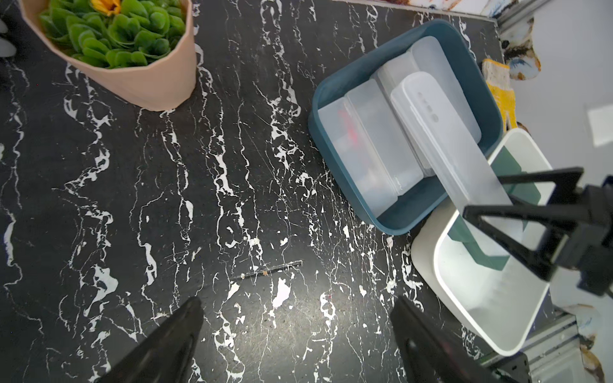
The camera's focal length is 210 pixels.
The off-center distance of the blue storage box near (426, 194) from the gripper centerline is 21 centimeters to the right.
Depth-wise, along the approach, the blue storage box lies in front of the fingers by 25 centimeters.
